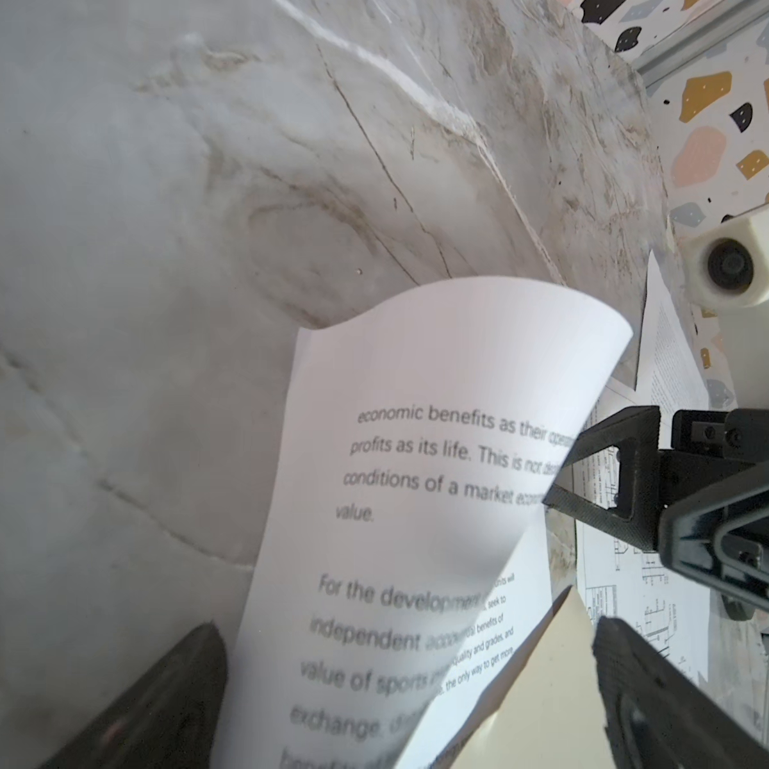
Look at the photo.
<question>How much approach distance remains between the fingertips and the sheet located at (x=627, y=586)? Measure in centimeters. Leave out the unit.</question>
<answer>12.9</answer>
<question>can u tell if the sheet located at (x=627, y=586) is left or right of gripper</question>
<answer>right</answer>
